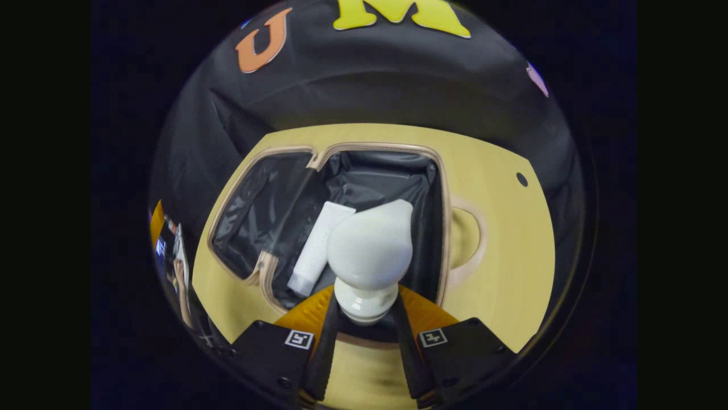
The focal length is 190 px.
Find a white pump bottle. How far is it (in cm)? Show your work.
Position in the image: (369, 256)
Edge pixels: (328, 262), (410, 262)
Size in pixels = 410 − 328 = 82 px
Real size ≈ 3.6 cm
Distance = focal length × real size / size in pixels = 190 × 3.6 / 82 = 8.3 cm
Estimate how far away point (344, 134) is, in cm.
49.9
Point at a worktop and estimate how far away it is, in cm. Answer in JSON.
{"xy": [500, 250], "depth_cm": 27.4}
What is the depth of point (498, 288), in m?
0.24
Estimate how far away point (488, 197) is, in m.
0.33
